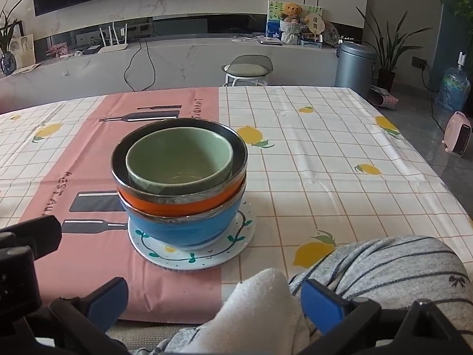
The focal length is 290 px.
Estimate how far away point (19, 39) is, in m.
1.568
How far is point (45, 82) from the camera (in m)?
1.665
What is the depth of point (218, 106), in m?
0.605
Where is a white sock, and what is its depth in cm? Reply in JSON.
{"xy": [259, 308], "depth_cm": 16.1}
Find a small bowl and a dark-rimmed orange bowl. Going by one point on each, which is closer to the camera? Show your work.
Small bowl: at (179, 162), depth ≈ 28.7 cm
Dark-rimmed orange bowl: at (181, 199), depth ≈ 22.4 cm
Depths: 22.4 < 28.7
Closer: dark-rimmed orange bowl
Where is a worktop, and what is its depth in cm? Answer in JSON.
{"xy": [337, 167], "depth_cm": 44.2}
